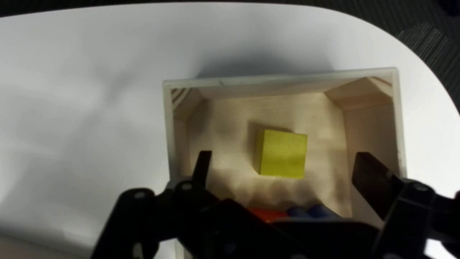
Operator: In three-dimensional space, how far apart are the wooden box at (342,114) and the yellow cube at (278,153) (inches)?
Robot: 2.8 inches
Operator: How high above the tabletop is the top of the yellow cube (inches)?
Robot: 1.3 inches
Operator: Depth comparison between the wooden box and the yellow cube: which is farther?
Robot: The wooden box
